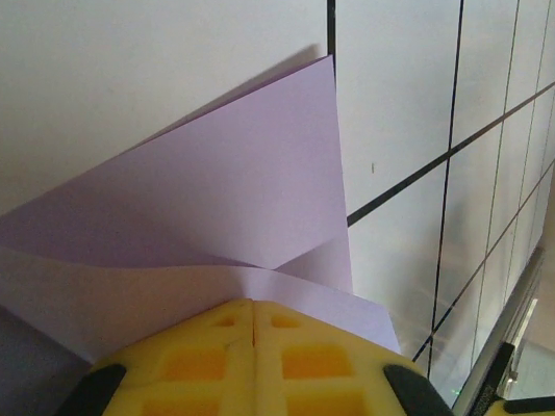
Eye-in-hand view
How far must the end effector move forward until its tips are level with the paper @ (224, 180) (mm)?
Answer:
The remaining forward travel before the fingers are even with the paper @ (224, 180) is 7 millimeters.
If I want the fingers aimed exactly at the paper @ (224, 180), how do I shift them without going forward (mm)?
Answer:
The planar move that aligns the end effector with the paper @ (224, 180) is 5 millimeters left and 33 millimeters up.
